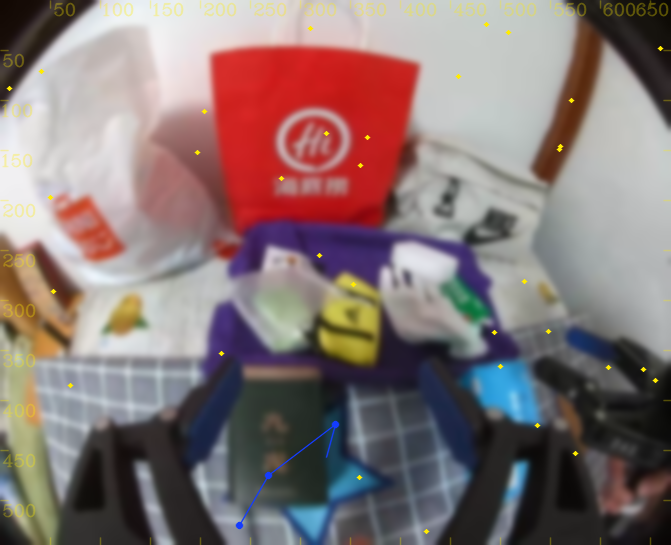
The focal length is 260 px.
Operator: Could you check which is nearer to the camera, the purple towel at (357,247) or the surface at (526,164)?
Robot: The purple towel at (357,247)
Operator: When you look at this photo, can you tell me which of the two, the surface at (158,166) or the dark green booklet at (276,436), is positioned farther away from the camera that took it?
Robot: The surface at (158,166)
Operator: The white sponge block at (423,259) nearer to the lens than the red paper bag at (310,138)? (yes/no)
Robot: No
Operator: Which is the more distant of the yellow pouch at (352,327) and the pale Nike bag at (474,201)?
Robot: The pale Nike bag
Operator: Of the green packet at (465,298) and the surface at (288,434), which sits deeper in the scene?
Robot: The green packet at (465,298)
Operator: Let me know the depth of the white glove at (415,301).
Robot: Roughly 30.0 centimeters
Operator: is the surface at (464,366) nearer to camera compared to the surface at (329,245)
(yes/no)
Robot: Yes
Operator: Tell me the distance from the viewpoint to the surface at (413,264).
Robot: Roughly 33.4 centimeters
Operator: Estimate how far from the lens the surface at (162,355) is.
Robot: Roughly 25.1 centimeters
